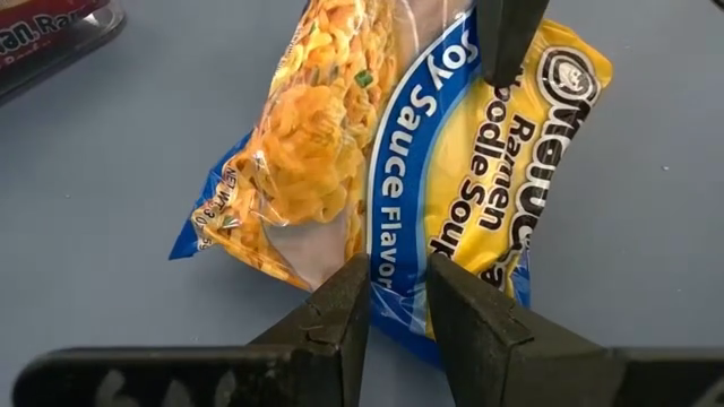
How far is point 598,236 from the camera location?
0.433 feet

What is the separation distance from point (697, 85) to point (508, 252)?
0.547ft

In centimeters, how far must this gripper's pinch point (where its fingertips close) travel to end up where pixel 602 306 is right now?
7.0

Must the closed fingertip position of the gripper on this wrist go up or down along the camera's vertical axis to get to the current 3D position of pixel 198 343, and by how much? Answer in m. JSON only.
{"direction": "down", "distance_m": 0.020}

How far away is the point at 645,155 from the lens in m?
0.154

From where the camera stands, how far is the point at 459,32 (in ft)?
0.323

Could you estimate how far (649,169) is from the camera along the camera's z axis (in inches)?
5.93

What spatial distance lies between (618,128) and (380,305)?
0.140 meters

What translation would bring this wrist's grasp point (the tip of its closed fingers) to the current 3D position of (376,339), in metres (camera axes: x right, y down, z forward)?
(-0.007, 0.022, 0.003)

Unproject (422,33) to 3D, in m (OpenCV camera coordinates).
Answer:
(0.016, -0.047, 0.099)

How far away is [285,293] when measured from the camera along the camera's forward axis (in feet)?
0.377

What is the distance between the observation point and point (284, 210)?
0.306ft

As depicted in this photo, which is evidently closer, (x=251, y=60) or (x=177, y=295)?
(x=177, y=295)

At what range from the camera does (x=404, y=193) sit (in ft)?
0.329

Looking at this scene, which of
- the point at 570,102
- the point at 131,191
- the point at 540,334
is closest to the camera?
the point at 540,334

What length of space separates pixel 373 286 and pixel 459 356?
30 millimetres

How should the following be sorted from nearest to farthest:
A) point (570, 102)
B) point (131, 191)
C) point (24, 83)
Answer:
point (570, 102), point (131, 191), point (24, 83)

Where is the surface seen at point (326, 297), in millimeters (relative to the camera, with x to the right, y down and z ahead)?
(-8, 19, 76)

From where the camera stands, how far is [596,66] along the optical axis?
10.2cm

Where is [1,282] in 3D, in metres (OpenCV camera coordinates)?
(-0.111, 0.023, 0.111)

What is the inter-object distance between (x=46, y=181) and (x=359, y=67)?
0.121m

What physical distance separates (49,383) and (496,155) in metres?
0.099

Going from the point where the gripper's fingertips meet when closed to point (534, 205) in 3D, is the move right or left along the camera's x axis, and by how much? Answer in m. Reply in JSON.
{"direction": "right", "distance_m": 0.037}

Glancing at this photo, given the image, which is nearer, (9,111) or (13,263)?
(13,263)

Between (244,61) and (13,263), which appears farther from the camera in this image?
(244,61)

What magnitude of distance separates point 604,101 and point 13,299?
9.43 inches

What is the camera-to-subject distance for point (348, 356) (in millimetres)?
67
